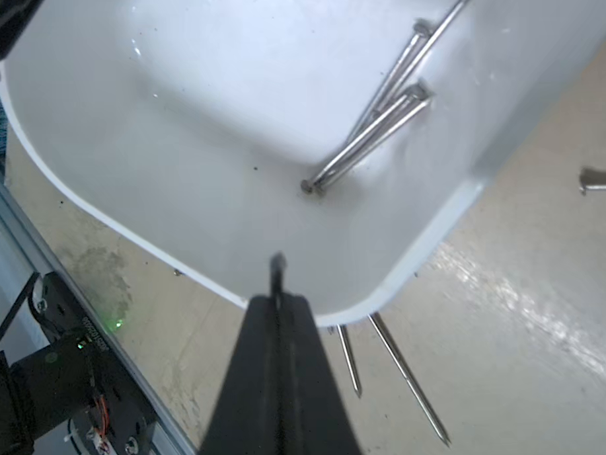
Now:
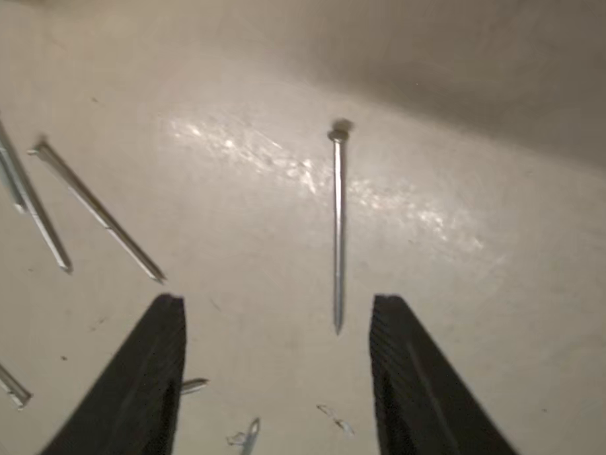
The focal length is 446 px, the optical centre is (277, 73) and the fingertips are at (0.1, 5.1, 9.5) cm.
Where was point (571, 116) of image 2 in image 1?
out of view
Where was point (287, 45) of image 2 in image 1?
out of view
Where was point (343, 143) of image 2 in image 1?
out of view
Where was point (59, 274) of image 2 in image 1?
[351, 393]
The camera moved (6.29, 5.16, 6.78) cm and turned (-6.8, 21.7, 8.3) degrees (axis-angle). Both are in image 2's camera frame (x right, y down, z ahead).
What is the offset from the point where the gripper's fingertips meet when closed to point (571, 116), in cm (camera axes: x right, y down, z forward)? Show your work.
In image 1: out of view, so can't triangulate
Depth by eye ≈ 12.5 cm
Right of the camera = (x − centre x) × depth / focal length = (571 − 277) × 12.5 / 446 = 8.2 cm
Down from the camera = (y − centre y) × depth / focal length = (116 − 73) × 12.5 / 446 = 1.2 cm
From the fingertips = (right, down, depth) − fingertips = (8.2, 1.2, 12.5) − (0.1, 5.1, 9.5) = (8.1, -3.9, 3.0) cm
Between the fingers? no
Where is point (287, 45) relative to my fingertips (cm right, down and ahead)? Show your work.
In image 1: out of view, so can't triangulate
Depth by eye ≈ 14.5 cm
Right of the camera = (x − centre x) × depth / focal length = (287 − 277) × 14.5 / 446 = 0.3 cm
Down from the camera = (y − centre y) × depth / focal length = (45 − 73) × 14.5 / 446 = -0.9 cm
From the fingertips = (right, down, depth) − fingertips = (0.3, -0.9, 14.5) − (0.1, 5.1, 9.5) = (0.2, -6.0, 5.0) cm
Between the fingers? no
